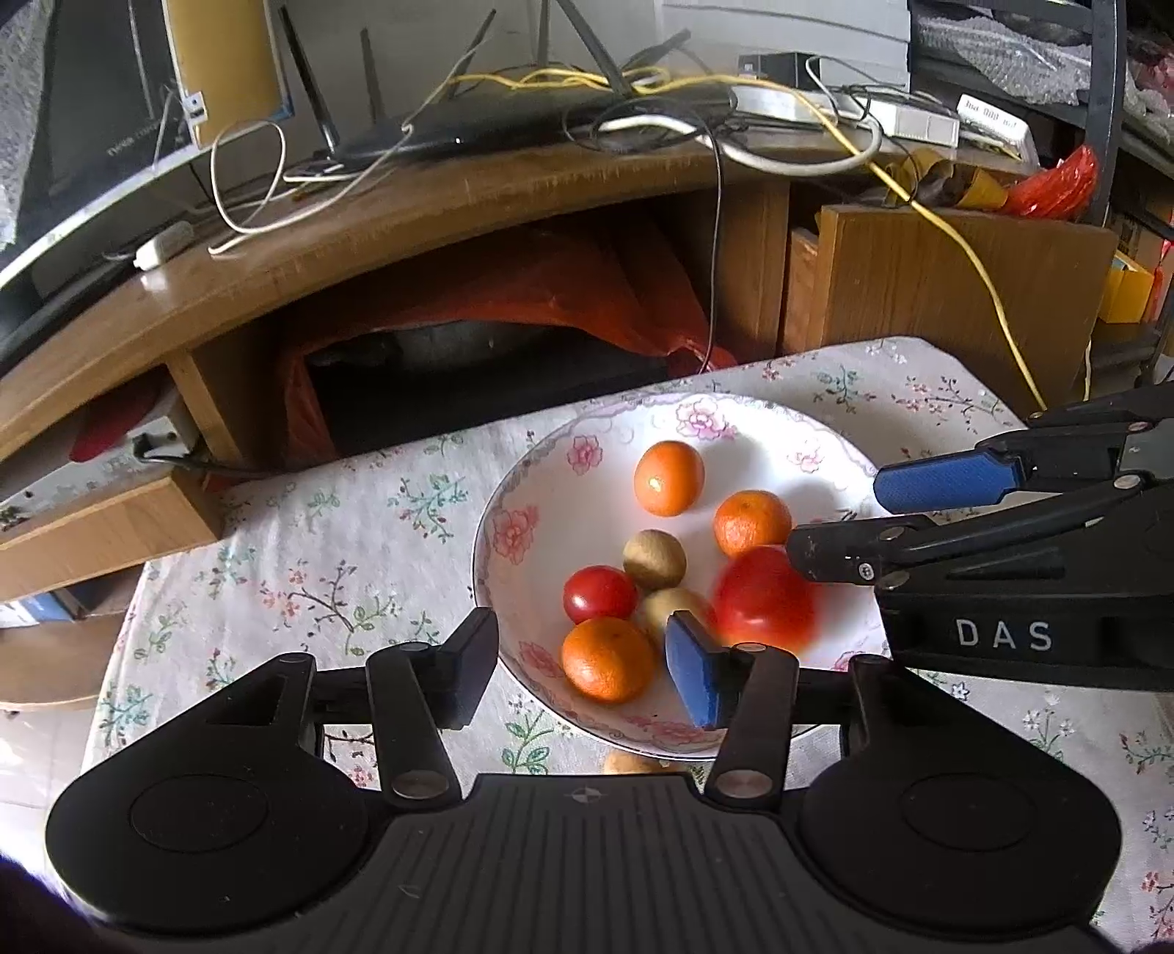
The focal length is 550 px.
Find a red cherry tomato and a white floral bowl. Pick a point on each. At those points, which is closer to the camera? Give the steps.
Red cherry tomato: at (596, 591), depth ≈ 20.5 cm
White floral bowl: at (564, 511), depth ≈ 25.6 cm
Comparison: 20.5 < 25.6
Closer: red cherry tomato
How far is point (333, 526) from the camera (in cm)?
28.6
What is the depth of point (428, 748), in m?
0.069
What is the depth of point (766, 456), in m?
0.262
